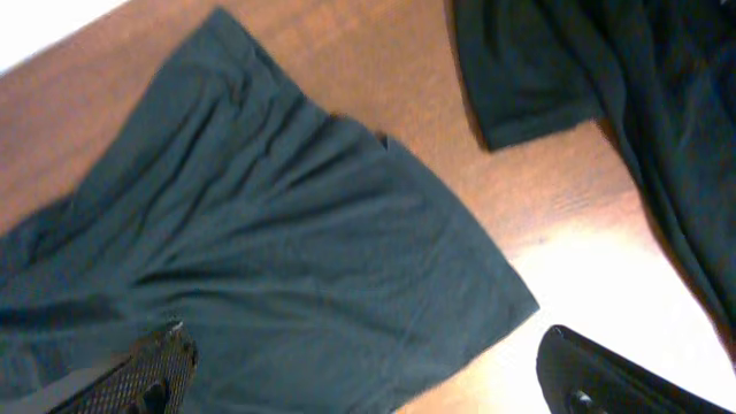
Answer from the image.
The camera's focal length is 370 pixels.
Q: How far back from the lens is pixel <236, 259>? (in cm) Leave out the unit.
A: 37.4
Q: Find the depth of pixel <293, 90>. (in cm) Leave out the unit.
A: 37.0
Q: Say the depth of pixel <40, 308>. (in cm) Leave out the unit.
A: 38.2
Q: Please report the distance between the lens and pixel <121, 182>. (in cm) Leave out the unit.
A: 38.0
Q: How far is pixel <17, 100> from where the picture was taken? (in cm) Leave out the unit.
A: 38.8
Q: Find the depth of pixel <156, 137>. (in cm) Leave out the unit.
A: 38.0
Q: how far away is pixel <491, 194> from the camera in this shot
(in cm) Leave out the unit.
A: 36.5
